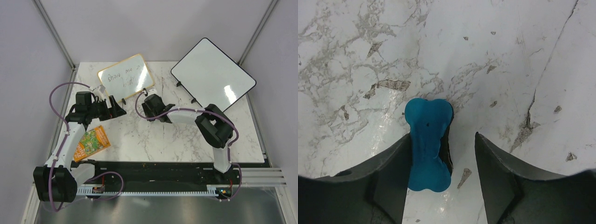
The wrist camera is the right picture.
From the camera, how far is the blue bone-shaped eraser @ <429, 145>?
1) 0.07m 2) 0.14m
2

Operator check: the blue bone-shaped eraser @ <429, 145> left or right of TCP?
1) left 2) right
1

